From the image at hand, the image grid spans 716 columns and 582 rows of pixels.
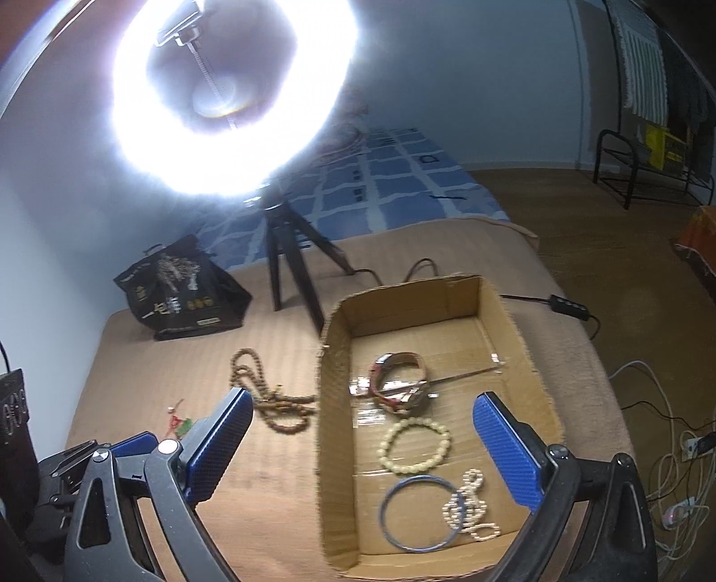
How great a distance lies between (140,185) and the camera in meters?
0.646

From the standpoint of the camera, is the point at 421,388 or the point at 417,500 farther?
the point at 421,388

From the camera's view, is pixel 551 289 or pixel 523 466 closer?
pixel 523 466

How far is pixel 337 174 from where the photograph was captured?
80.9cm

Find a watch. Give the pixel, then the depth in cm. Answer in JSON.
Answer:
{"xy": [398, 381], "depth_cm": 27.4}

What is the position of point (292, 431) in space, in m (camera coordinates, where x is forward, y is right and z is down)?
(0.267, -0.072, 0.128)

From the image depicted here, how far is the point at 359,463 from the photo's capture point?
0.228 meters

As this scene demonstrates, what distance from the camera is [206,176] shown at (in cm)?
22.8

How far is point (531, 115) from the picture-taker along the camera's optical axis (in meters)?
1.074

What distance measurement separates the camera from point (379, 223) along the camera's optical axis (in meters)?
0.529

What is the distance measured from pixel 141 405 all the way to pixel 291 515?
33.0cm

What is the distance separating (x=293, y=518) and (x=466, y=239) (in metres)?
0.451

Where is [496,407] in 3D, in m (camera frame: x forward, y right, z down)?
(0.092, 0.052, 0.037)

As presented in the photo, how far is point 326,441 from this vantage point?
20.4 centimetres

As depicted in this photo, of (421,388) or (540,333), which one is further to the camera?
(540,333)

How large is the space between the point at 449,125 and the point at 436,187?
3.269ft

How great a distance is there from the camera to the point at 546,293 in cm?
31.4

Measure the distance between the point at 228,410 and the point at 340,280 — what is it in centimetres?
34.2
